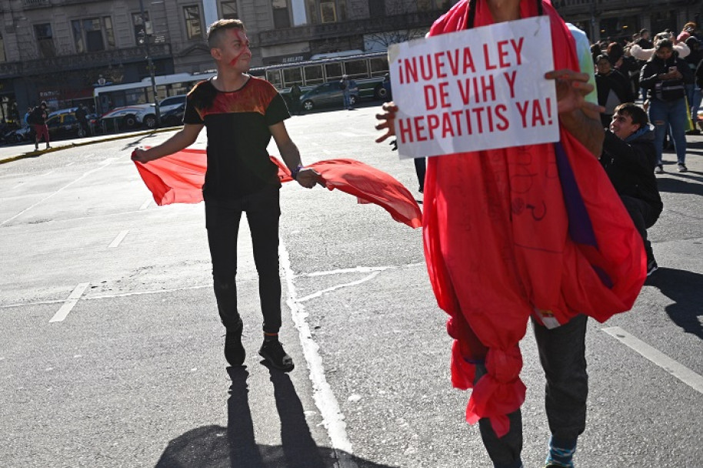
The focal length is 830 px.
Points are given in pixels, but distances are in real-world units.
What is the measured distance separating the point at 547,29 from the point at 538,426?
194 centimetres

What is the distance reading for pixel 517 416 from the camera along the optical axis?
284cm

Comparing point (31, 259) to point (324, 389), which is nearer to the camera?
point (324, 389)

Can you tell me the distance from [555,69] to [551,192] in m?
0.39

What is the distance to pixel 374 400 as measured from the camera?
4.21 meters

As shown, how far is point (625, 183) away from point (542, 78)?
3.83 meters

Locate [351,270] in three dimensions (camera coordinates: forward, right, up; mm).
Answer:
(7312, -3, -320)

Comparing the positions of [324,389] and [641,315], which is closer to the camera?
[324,389]

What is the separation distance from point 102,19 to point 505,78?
60.3m

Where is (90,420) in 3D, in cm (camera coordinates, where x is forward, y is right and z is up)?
(431, -135, -96)

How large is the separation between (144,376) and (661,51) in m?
8.99

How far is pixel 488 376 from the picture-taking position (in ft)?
9.11

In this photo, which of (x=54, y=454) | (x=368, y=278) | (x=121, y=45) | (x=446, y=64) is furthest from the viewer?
(x=121, y=45)

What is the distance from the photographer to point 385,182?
4.43m

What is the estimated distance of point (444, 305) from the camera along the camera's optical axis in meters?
2.86

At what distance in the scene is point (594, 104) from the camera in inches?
104

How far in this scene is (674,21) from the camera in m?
57.5

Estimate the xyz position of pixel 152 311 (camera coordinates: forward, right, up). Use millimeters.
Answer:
(6543, -1560, -607)

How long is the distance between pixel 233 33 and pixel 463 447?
2.51m

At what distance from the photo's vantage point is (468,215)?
8.93 ft

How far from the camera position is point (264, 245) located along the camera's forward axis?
4.70m

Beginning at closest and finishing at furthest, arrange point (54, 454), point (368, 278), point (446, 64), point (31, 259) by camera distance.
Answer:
point (446, 64) < point (54, 454) < point (368, 278) < point (31, 259)
